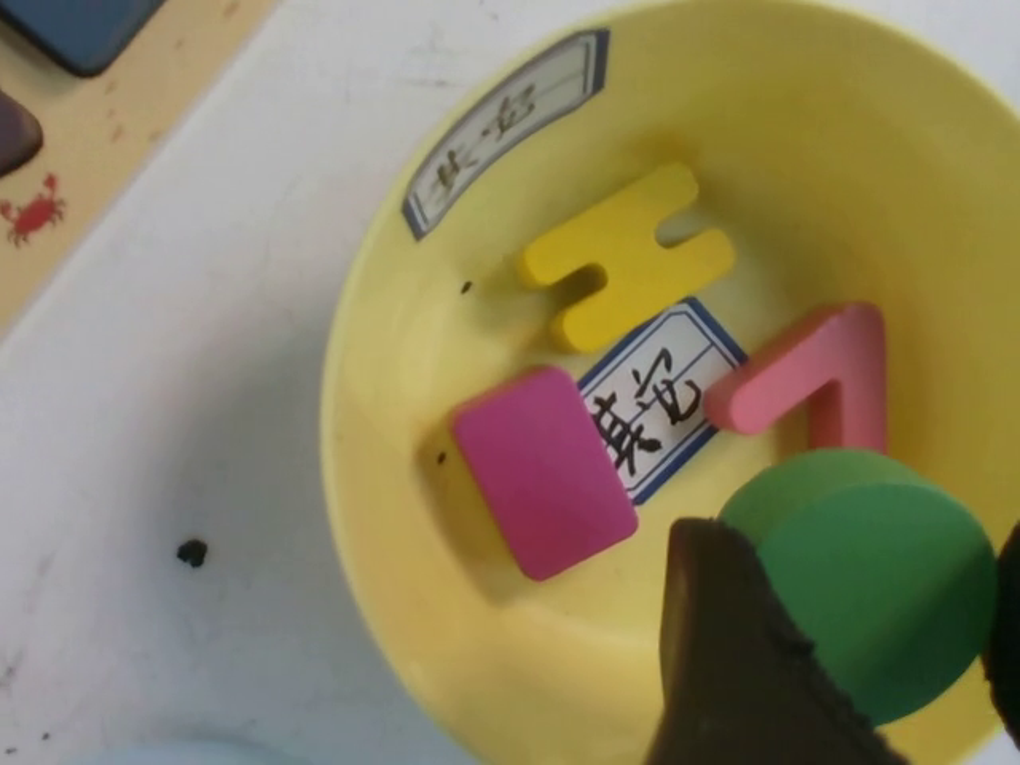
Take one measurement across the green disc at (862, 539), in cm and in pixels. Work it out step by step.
Actual span ≈ 3.2 cm
Endpoints: (804, 454), (958, 678)
Span in the image = sqrt((958 - 804)^2 + (678 - 454)^2) = 272 px
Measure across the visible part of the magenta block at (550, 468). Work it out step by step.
Actual span ≈ 2.3 cm
Endpoints: (486, 501), (601, 443)
Span in the image = sqrt((601 - 486)^2 + (501 - 443)^2) = 129 px
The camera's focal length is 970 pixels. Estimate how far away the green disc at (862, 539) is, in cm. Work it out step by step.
Distance = focal length * actual span / span in the image = 970 * 3.2 / 272 = 11.4 cm
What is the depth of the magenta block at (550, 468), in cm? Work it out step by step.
Distance = focal length * actual span / span in the image = 970 * 2.3 / 129 = 17.3 cm
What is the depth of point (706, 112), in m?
0.16
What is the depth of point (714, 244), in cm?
17.7
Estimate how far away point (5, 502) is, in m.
0.18
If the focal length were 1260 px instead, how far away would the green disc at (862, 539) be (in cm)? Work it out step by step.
Distance = focal length * actual span / span in the image = 1260 * 3.2 / 272 = 14.8 cm
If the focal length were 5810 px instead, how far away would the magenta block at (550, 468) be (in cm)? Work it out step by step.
Distance = focal length * actual span / span in the image = 5810 * 2.3 / 129 = 103.6 cm
